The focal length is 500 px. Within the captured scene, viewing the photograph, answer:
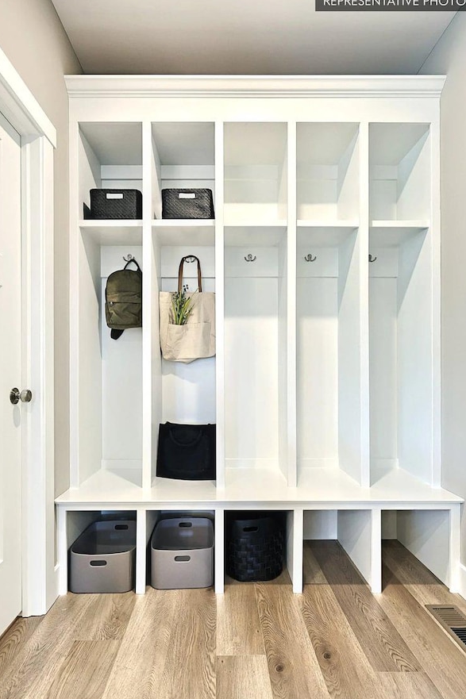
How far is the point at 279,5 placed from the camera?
236 cm

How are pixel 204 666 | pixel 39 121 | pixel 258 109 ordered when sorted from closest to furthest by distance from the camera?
1. pixel 204 666
2. pixel 39 121
3. pixel 258 109

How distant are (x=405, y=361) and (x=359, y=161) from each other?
1.13m

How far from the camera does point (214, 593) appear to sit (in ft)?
7.66

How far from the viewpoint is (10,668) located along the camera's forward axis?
1711mm

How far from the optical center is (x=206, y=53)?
2.72 metres

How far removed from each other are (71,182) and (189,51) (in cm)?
95

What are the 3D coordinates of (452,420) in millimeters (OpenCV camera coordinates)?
(1068, 349, 2456)

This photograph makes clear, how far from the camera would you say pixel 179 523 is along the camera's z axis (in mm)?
2804

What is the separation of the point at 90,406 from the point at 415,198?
2.13 m

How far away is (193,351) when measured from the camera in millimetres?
2859

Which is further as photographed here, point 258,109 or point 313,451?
point 313,451

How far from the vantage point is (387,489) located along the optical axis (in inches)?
98.2

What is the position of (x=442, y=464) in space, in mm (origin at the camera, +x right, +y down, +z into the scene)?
(1059, 583, 2540)

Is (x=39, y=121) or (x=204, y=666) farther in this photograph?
(x=39, y=121)

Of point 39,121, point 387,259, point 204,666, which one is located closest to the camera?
point 204,666

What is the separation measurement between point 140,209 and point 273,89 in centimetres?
90

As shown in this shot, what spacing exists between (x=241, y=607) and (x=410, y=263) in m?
2.00

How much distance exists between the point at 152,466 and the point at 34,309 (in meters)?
1.01

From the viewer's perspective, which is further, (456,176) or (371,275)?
(371,275)

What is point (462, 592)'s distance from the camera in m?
2.29

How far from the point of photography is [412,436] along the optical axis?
9.19 feet

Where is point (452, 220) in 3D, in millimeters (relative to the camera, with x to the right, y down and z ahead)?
(1066, -628, 2475)
